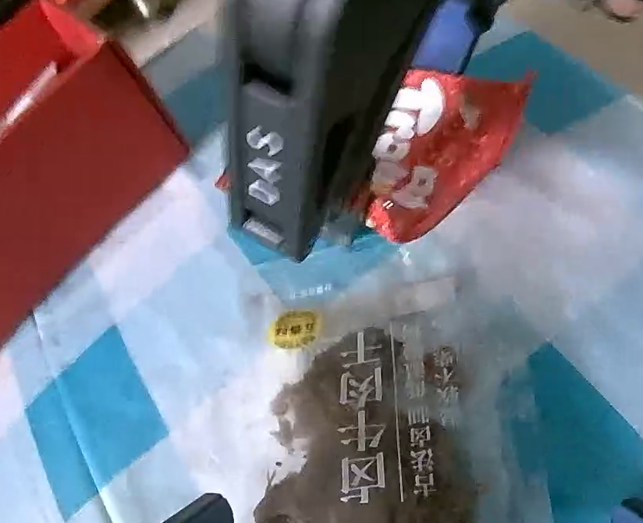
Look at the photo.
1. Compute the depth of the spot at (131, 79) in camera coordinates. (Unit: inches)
8.5
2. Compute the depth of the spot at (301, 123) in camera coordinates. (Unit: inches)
3.6
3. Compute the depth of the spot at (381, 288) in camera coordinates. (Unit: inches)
7.0
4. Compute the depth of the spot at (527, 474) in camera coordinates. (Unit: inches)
5.4
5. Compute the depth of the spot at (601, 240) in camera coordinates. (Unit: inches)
6.4
